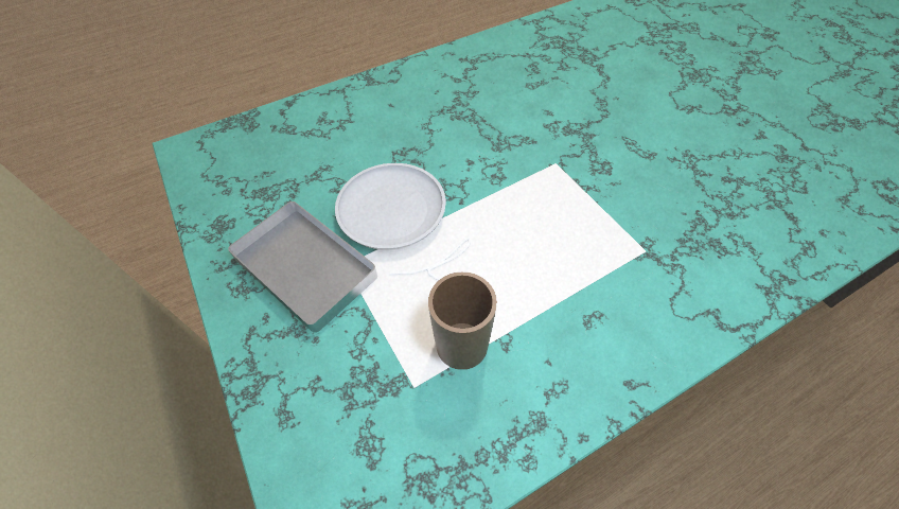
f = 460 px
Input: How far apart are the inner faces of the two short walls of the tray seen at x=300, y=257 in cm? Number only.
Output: 17.9
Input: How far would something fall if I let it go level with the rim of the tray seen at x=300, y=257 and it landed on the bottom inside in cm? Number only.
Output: 2.2
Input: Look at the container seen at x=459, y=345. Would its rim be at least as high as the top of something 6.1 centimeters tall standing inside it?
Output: yes
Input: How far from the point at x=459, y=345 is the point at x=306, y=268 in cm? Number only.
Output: 27.2
